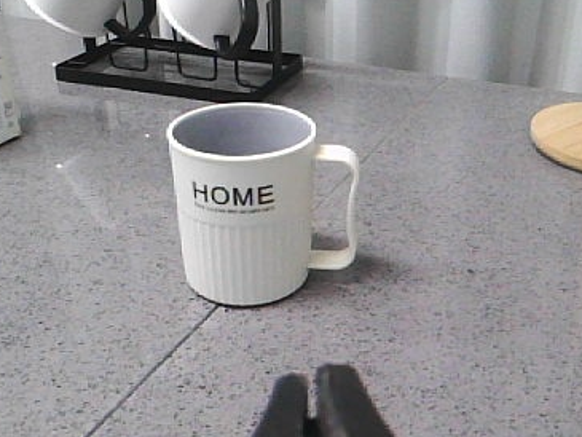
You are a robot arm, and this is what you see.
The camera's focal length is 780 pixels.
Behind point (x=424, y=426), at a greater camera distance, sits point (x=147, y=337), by 6.3 cm.
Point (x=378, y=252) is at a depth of 50.6 cm.
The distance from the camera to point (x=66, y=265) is 49.9 cm.
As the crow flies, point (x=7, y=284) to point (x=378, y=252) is 23.0 cm.
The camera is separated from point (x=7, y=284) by 47.9 cm.
